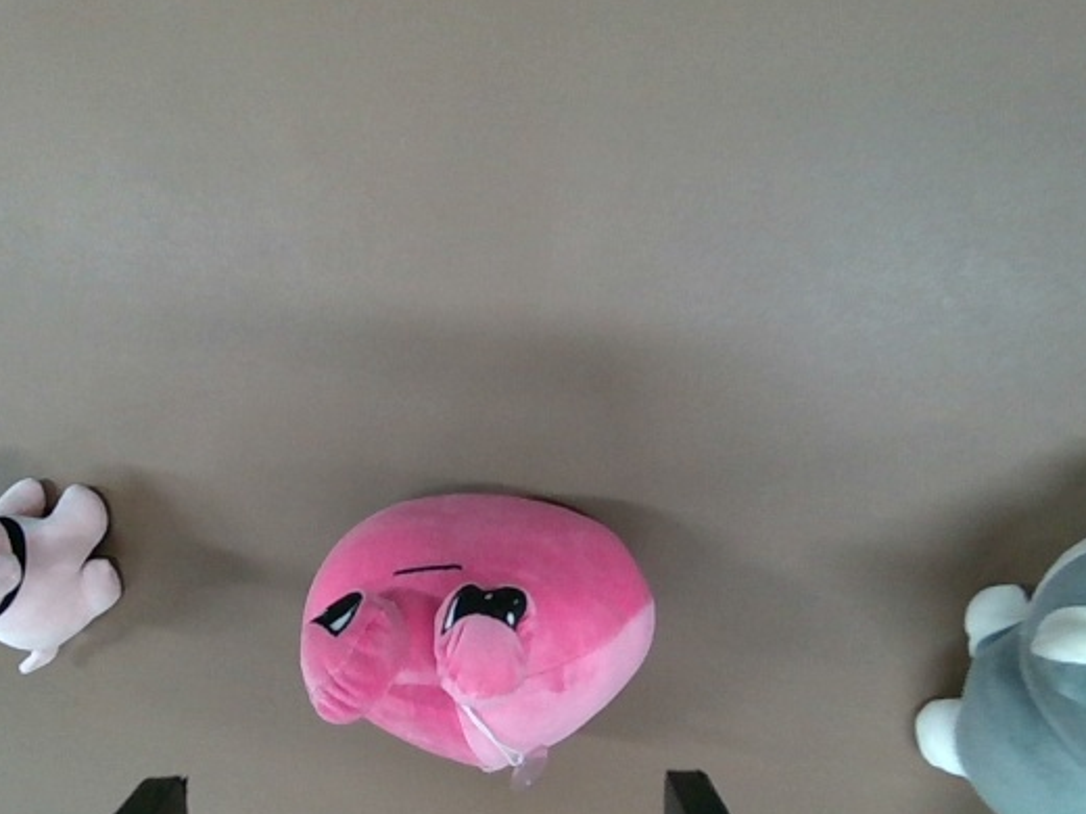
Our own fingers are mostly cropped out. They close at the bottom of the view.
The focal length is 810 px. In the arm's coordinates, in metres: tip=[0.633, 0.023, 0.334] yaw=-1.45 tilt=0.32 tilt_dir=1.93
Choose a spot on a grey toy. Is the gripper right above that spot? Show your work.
Grey toy: pixel (1061, 721)
Going straight down, the gripper lands at: (630, 490)
Offset right in the image ≈ 0.190 m
Offset up in the image ≈ -0.065 m
Image right, in the arm's axes = (cos(yaw), sin(yaw)) = (cos(-1.45), sin(-1.45)) = (0.121, -0.993)
Image up, in the arm's axes = (-sin(yaw), cos(yaw)) = (0.993, 0.121)
Move = offset right × image right + offset up × image up = 0.190 × (0.121, -0.993) + (-0.065) × (0.993, 0.121) = (-0.042, -0.197) m
New position = tip + move = (0.633, 0.023) + (-0.042, -0.197) = (0.591, -0.174) m
Distance to move = √((-0.042)² + (-0.197)²) = 0.201 m
Lined up (within 0.02 m)? 0.201 ≥ 0.02, so no
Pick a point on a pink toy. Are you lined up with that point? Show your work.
Pink toy: pixel (481, 656)
Going straight down, the gripper lands at: (630, 490)
Offset right in the image ≈ -0.034 m
Offset up in the image ≈ -0.032 m
Image right, in the arm's axes = (cos(yaw), sin(yaw)) = (cos(-1.45), sin(-1.45)) = (0.121, -0.993)
Image up, in the arm's axes = (-sin(yaw), cos(yaw)) = (0.993, 0.121)
Move = offset right × image right + offset up × image up = -0.034 × (0.121, -0.993) + (-0.032) × (0.993, 0.121) = (-0.036, 0.030) m
New position = tip + move = (0.633, 0.023) + (-0.036, 0.030) = (0.597, 0.053) m
Distance to move = √((-0.036)² + 0.030²) = 0.047 m
Lined up (within 0.02 m)? 0.047 ≥ 0.02, so no
